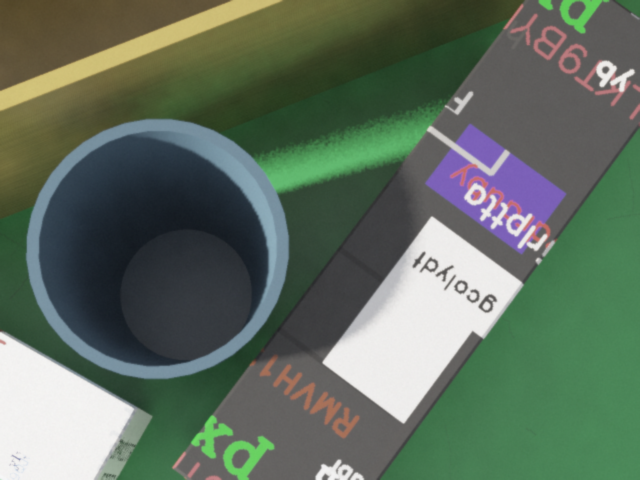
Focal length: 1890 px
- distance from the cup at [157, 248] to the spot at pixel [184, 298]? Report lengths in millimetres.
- ~17 millimetres.
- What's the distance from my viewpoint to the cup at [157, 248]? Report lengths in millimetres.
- ~572 millimetres.
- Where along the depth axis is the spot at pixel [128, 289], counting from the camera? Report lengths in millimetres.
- ~571 millimetres.
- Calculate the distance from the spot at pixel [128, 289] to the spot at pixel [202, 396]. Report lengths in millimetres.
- ~39 millimetres.
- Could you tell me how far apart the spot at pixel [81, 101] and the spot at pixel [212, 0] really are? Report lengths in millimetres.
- ~113 millimetres.
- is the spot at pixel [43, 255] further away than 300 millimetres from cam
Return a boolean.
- True
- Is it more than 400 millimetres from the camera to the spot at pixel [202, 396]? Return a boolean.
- True
